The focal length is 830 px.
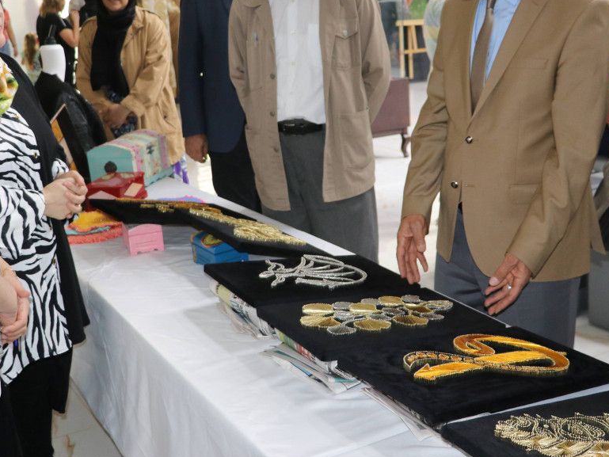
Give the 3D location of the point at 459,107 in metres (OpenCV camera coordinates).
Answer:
(0.35, -0.27, 1.84)

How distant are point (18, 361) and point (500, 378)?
3.75 ft

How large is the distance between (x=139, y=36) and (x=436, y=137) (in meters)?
2.26

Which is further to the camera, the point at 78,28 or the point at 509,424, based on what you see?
the point at 78,28

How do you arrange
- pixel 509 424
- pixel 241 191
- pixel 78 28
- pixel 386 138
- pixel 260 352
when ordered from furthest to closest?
pixel 386 138 > pixel 78 28 > pixel 241 191 > pixel 260 352 > pixel 509 424

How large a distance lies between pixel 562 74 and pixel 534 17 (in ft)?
0.45

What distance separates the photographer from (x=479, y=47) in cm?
182

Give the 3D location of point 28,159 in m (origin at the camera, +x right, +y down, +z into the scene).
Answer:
(-0.59, -0.15, 1.78)

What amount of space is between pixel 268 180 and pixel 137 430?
1.11m

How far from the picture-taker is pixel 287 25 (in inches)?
104

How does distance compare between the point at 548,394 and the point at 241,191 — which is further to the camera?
the point at 241,191

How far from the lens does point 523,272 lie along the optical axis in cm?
167

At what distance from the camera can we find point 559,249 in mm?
1799

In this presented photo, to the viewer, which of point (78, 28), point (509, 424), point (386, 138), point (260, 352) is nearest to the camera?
point (509, 424)

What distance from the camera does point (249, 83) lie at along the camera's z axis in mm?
2744

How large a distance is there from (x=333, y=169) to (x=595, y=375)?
1.49m

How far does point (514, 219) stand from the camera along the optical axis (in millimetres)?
1789

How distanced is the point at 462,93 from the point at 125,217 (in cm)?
100

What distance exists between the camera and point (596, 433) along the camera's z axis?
1.07m

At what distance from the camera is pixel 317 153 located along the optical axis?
2.67 metres

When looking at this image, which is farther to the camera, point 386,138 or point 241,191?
point 386,138

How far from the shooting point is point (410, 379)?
124 cm

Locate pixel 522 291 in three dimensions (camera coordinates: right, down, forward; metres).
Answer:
(0.48, 0.14, 1.84)
